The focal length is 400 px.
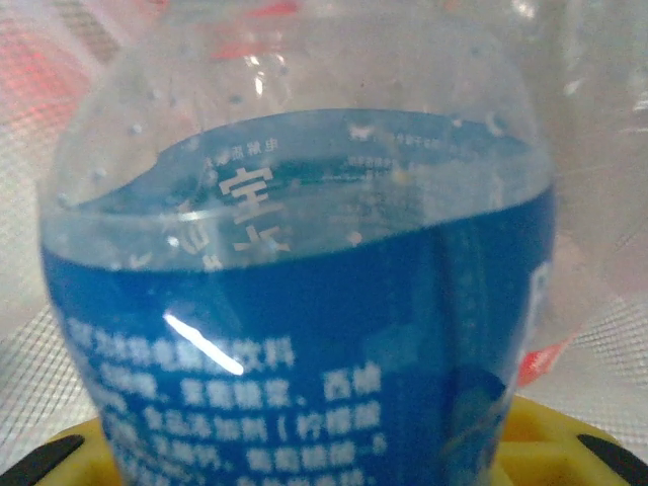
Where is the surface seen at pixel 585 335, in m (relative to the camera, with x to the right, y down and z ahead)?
(0.169, 0.060, 0.254)

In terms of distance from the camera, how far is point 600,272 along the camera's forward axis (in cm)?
24.8

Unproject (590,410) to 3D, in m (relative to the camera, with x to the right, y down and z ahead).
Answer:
(0.174, 0.110, 0.257)

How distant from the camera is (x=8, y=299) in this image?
320 millimetres

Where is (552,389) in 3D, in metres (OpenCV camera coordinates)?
(0.151, 0.097, 0.260)

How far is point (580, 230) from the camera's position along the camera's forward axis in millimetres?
246

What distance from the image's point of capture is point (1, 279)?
12.64 inches

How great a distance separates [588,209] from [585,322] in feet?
0.241

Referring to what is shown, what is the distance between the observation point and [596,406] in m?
0.256

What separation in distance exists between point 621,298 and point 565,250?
1.81 inches

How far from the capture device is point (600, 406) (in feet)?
0.839

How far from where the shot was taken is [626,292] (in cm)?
24.7

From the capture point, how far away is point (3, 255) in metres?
0.321

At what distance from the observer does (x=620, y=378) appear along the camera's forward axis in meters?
0.253
